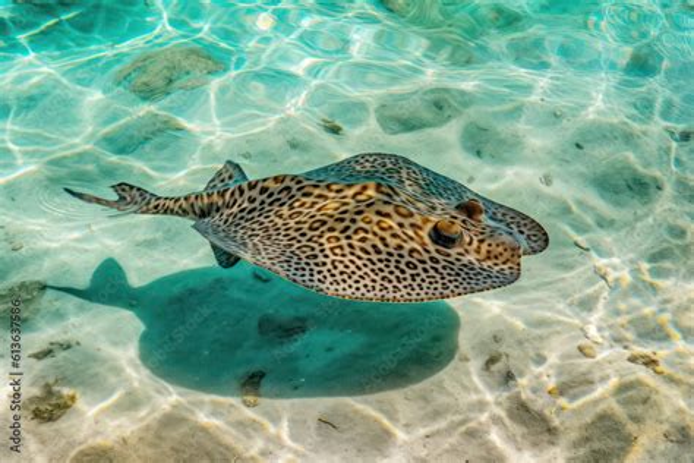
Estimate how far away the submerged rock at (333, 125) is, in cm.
888.7
